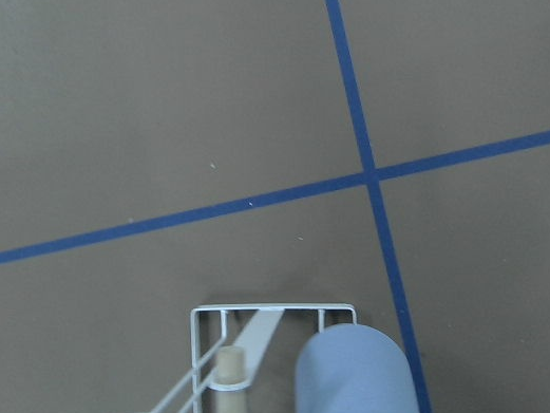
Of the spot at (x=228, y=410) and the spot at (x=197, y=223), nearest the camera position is the spot at (x=228, y=410).
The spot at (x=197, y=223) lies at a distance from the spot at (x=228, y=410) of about 20.3 centimetres.
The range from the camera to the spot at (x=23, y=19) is 43.9 centimetres.
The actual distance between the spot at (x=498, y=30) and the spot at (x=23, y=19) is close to 40.9 centimetres.
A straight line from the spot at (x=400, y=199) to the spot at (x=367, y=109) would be 7.8 centimetres long.
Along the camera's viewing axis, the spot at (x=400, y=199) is 39.4 centimetres out.
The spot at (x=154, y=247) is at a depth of 42.3 centimetres.
